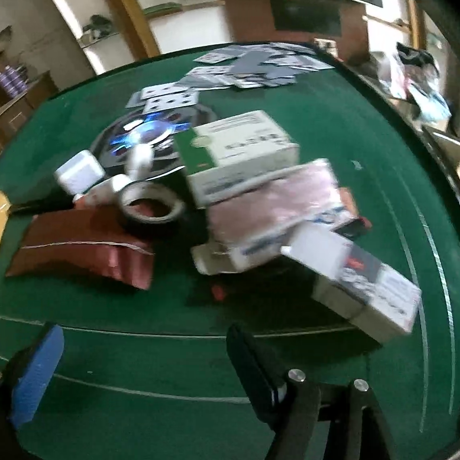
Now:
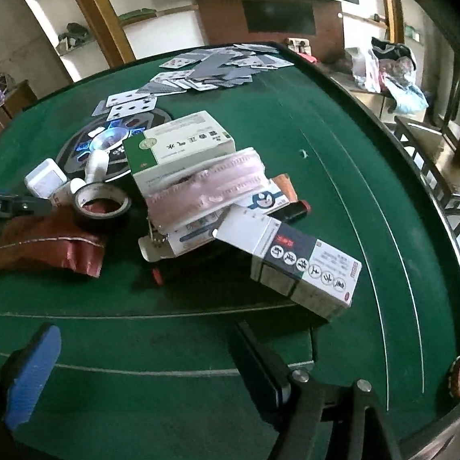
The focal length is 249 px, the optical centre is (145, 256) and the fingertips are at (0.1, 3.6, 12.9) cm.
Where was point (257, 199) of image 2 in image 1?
[321, 214]
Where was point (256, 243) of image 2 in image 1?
[330, 264]
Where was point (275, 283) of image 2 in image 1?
[340, 306]
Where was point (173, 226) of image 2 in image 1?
[244, 240]
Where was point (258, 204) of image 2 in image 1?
[323, 219]
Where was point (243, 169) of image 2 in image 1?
[317, 182]
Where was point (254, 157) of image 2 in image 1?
[326, 170]
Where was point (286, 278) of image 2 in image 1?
[354, 303]
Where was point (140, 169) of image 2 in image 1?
[198, 169]
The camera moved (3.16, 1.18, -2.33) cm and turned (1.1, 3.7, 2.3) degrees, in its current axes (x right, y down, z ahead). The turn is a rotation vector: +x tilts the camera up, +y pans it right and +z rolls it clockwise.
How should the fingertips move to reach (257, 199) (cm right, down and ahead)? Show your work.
Same point in image 1: (321, 214)
Lens distortion: too large to triangulate
Depth by eye ≈ 19.1 cm
Right of the camera ≈ 9.4 cm
Down from the camera ≈ -4.8 cm
Offset = (right, down, depth) − fingertips = (9.4, -4.8, 19.1) − (0.1, 3.6, 12.9) = (9.3, -8.4, 6.2) cm
Would closing now pinch that exact spot? no
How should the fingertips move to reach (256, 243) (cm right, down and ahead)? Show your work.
Same point in image 1: (330, 264)
Lens distortion: too large to triangulate
Depth by eye ≈ 15.6 cm
Right of the camera ≈ 7.5 cm
Down from the camera ≈ -0.9 cm
Offset = (right, down, depth) − fingertips = (7.5, -0.9, 15.6) − (0.1, 3.6, 12.9) = (7.4, -4.5, 2.7) cm
Would closing now pinch that exact spot? no
